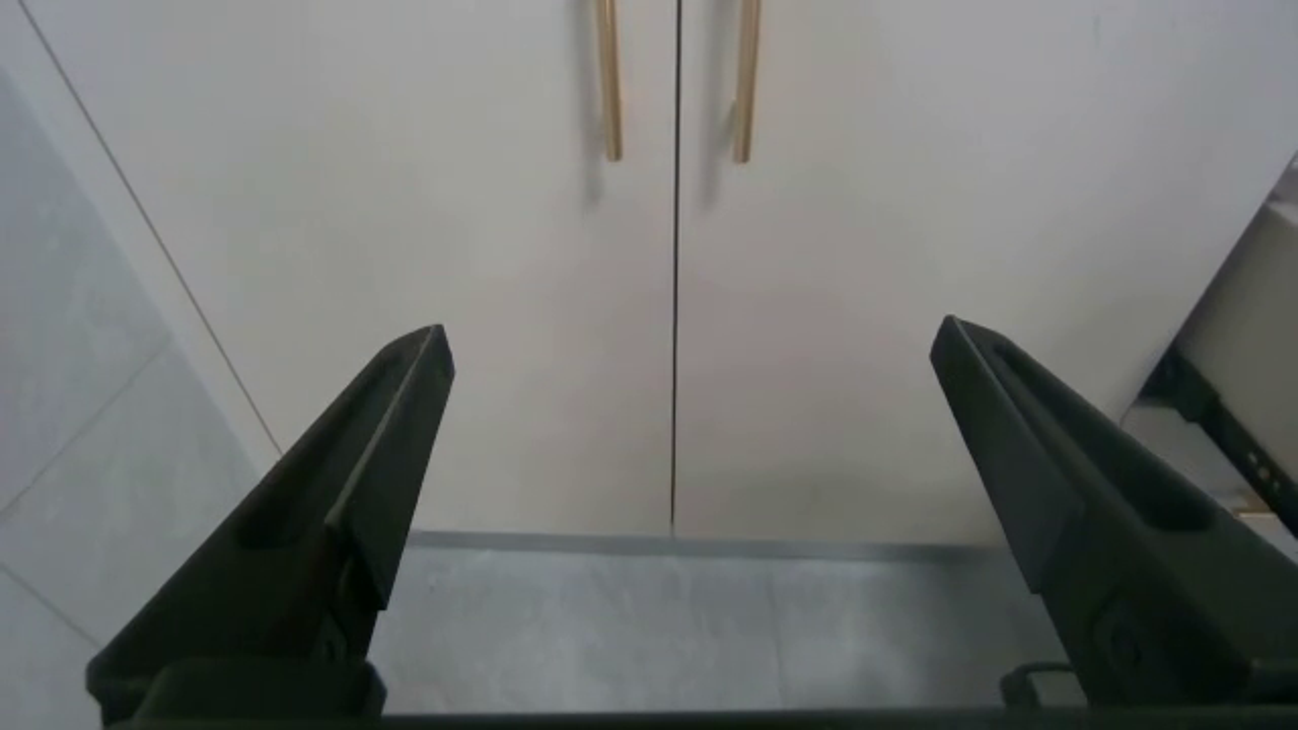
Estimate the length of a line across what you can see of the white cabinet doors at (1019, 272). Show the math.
Physical size ~ 39.7 cm
Endpoints: (680, 272), (1215, 272)
Apparent size = 1215 - 680 = 535 px
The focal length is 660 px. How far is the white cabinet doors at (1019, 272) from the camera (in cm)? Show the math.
Depth = focal length * physical size / apparent size = 660 * 39.7 / 535 = 49.0 cm
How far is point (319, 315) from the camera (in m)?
0.54
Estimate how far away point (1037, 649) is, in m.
0.76
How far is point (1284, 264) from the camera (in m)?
0.45
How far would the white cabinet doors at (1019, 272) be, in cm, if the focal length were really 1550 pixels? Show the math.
Depth = focal length * physical size / apparent size = 1550 * 39.7 / 535 = 115.0 cm
